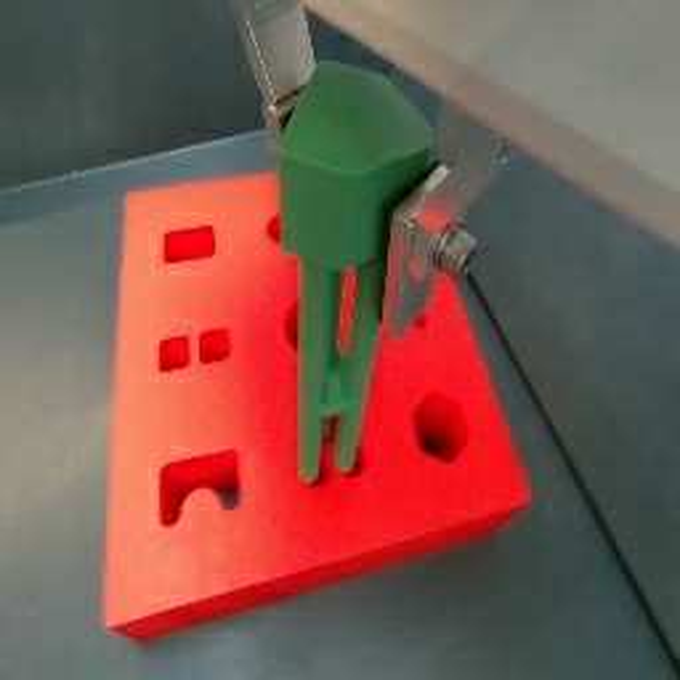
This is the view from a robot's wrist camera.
> Find the depth of pixel (532, 341). [cm] Return JSON.
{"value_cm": 32.4}
> Which is at less depth: pixel (338, 155) or pixel (298, 41)? Return JSON.
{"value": "pixel (338, 155)"}
> How far are pixel (606, 455) and pixel (397, 641) from each other in cm? Return JSON.
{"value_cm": 17.2}
> What depth does the camera see pixel (606, 455) at in cm? Return JSON.
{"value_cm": 28.2}
> Which one is farther, camera-wise: pixel (296, 211) or pixel (654, 548)? Return JSON.
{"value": "pixel (654, 548)"}
> How far away from the viewer does pixel (397, 641) sit in cm? Return JSON.
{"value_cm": 24.5}
